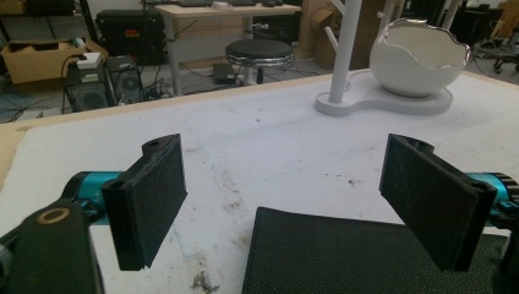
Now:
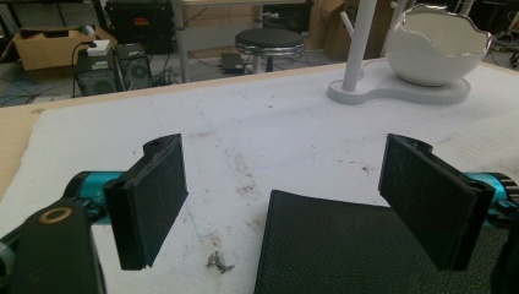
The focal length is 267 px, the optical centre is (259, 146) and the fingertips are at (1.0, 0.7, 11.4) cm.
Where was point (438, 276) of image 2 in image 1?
[421, 291]
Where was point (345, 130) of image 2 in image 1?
[332, 143]
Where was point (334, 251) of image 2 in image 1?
[319, 269]
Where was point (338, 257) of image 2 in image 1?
[322, 275]
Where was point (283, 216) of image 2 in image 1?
[268, 233]
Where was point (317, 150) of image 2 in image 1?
[304, 163]
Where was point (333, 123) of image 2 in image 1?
[320, 135]
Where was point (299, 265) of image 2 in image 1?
[283, 285]
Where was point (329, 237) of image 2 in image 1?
[314, 254]
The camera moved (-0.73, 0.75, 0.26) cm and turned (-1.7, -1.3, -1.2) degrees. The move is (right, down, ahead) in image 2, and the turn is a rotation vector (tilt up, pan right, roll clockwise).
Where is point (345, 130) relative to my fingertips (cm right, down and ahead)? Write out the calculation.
In image 1: (332, 143)
Lens distortion: small
Without the rotation = (332, 143) rotated by (1.7, 1.3, 1.2) degrees = (339, 137)
Disparity in y = 137 - 130 = 7 px, too small to triangulate
Estimated depth ≈ 32.3 cm
Right of the camera = (x - centre x) * depth / focal length = (345 - 259) * 32.3 / 267 = 10.4 cm
Down from the camera = (y - centre y) * depth / focal length = (130 - 146) * 32.3 / 267 = -1.9 cm
Offset = (right, down, depth) - fingertips = (10.4, -1.9, 32.3) - (1.0, 0.7, 11.4) = (9.4, -2.6, 20.9) cm
Is that point where the fingertips would close? no
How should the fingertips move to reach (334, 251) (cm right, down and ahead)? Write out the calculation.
In image 1: (319, 269)
Lens distortion: small
Without the rotation = (319, 269) rotated by (1.7, 1.3, 1.2) degrees = (322, 261)
Disparity in x = 322 - 334 = -12 px
Pixels from centre = 322 - 259 = 63 px
Depth = (focal length * move right - pixels from centre * move ahead) / disparity = (267 * (-0.73) - 63 * 0.26) / (-12) = (-194.91 - 16.38) / (-12) = -211.29 / (-12) = 17.6 cm
Right of the camera = (x - centre x) * depth / focal length = (334 - 259) * 17.6 / 267 = 4.9 cm
Down from the camera = (y - centre y) * depth / focal length = (251 - 146) * 17.6 / 267 = 6.9 cm
Offset = (right, down, depth) - fingertips = (4.9, 6.9, 17.6) - (1.0, 0.7, 11.4) = (3.9, 6.2, 6.2) cm
Is that point where the fingertips would close? no
